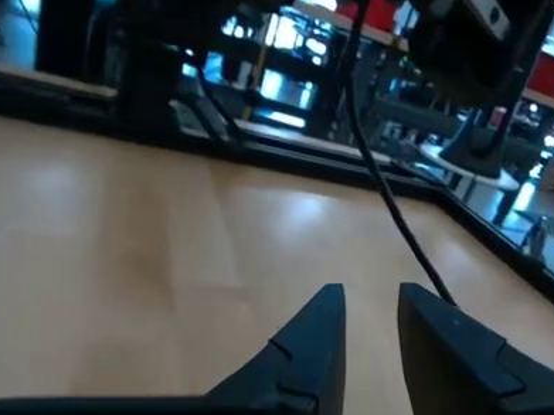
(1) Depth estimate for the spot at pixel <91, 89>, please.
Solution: 508 millimetres
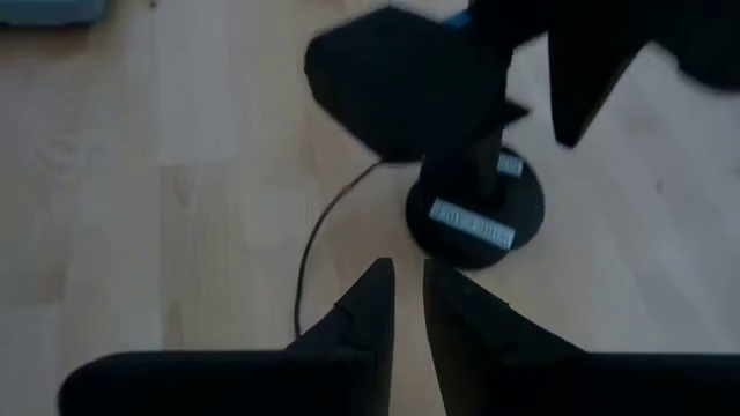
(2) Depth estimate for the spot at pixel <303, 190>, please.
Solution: 217 millimetres
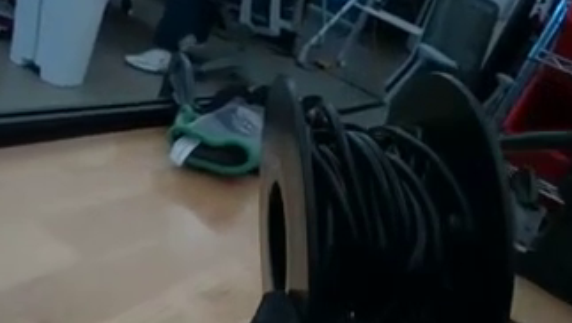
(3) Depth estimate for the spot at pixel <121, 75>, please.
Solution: 3191 millimetres
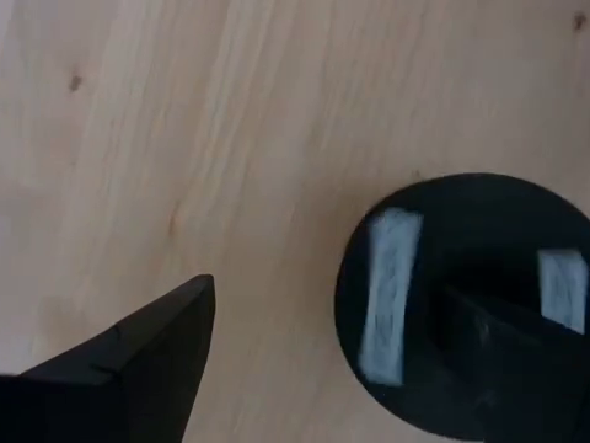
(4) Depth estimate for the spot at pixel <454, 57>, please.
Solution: 127 millimetres
